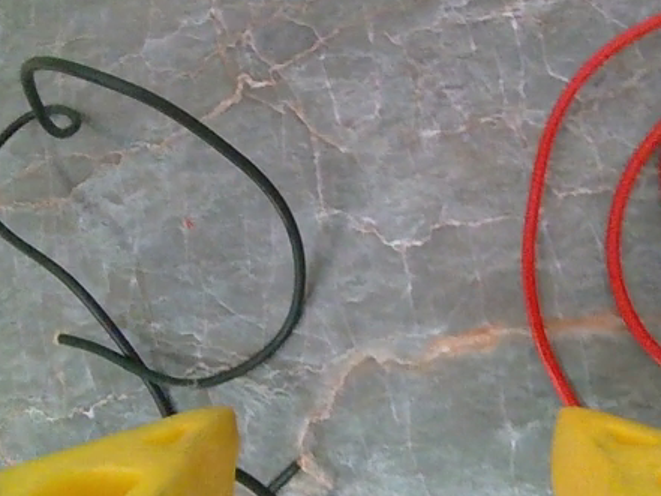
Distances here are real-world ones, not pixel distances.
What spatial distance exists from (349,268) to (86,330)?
10.3 cm

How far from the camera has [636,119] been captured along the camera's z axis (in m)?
0.134

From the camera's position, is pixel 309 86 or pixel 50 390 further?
pixel 50 390

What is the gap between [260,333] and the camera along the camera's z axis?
0.181 m

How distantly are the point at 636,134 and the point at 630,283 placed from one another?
3.7 cm

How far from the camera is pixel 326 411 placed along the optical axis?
0.554 feet

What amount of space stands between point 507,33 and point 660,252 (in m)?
0.069

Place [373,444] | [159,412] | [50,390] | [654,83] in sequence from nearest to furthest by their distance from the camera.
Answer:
[654,83] < [373,444] < [159,412] < [50,390]

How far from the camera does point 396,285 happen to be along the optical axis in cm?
16.1

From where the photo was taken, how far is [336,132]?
6.80 inches

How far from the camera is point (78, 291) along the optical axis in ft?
0.659

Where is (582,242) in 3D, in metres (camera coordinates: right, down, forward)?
(0.062, -0.001, 0.139)

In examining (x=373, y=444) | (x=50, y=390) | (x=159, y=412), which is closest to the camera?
(x=373, y=444)

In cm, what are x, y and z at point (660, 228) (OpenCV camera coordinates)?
(7.8, -0.4, 13.1)

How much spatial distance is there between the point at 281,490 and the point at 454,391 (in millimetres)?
60

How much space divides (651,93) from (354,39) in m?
0.085

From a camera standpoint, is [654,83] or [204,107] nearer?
[654,83]

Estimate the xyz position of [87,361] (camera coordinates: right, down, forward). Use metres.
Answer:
(-0.082, 0.039, 0.212)

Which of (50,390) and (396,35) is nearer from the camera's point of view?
(396,35)

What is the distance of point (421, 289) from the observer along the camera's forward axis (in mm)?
158

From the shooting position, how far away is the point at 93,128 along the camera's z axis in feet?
0.719

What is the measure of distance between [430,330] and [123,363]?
0.098 m

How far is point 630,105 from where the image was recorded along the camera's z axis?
13.5 cm
